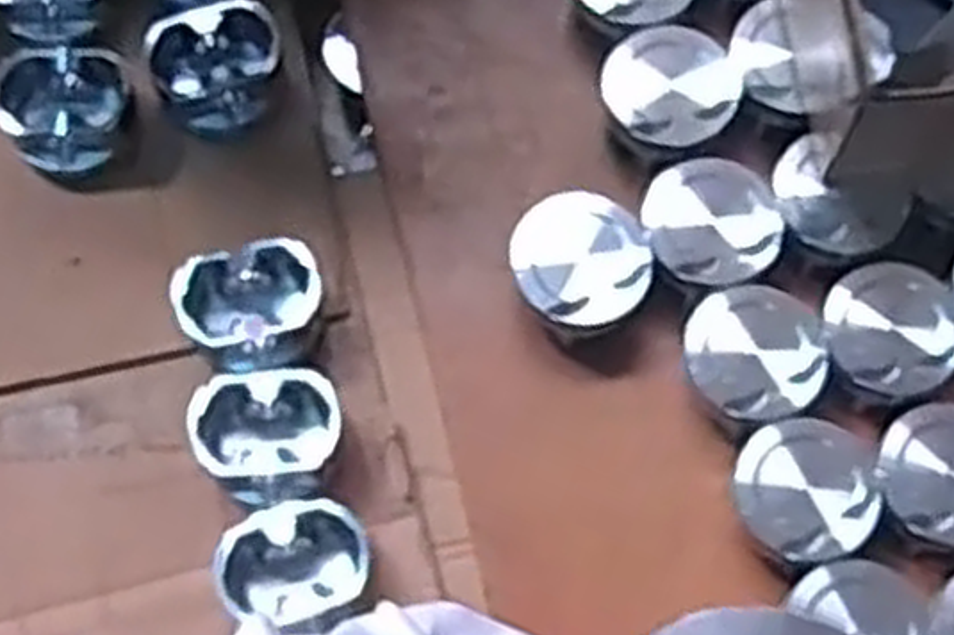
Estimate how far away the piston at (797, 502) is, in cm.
76.2
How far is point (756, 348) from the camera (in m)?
0.76
